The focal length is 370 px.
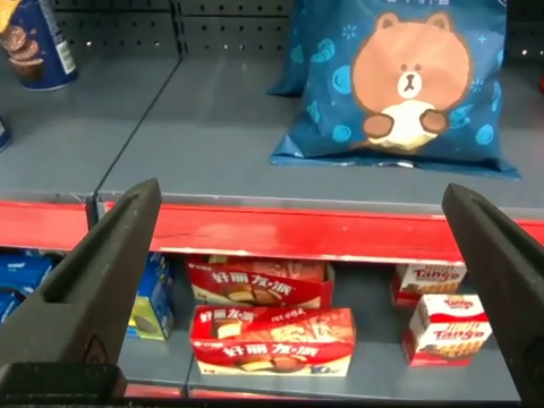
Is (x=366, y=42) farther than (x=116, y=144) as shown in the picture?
No

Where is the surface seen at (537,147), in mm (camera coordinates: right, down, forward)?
(247, -52, 338)

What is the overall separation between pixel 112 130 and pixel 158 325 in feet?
1.067

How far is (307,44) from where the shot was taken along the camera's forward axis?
33.5 cm

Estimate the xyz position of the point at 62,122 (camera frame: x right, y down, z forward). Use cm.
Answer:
(-22.4, -8.7, 39.7)

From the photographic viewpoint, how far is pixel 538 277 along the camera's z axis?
8.2 cm

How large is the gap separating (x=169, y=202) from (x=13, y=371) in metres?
0.255

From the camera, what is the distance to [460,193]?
0.368ft

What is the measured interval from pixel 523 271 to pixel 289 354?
0.489 m

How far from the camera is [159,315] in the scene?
568 millimetres

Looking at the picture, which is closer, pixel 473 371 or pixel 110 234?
pixel 110 234

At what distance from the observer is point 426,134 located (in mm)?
280

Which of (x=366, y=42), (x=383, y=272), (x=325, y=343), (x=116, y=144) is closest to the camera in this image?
(x=366, y=42)

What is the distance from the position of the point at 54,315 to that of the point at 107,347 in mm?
16

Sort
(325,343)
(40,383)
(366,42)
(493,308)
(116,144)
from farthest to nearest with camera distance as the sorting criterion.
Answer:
(325,343), (116,144), (366,42), (493,308), (40,383)

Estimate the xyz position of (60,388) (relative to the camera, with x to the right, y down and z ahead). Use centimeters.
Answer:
(-3.3, 2.9, 5.8)

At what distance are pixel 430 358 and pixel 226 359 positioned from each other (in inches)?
12.95

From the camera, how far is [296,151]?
12.77 inches

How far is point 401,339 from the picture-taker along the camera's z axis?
63.1 centimetres

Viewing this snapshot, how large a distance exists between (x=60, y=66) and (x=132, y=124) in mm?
144

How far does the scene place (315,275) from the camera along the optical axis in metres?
0.564

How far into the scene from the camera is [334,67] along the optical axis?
27.7 centimetres

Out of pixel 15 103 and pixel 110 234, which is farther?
pixel 15 103
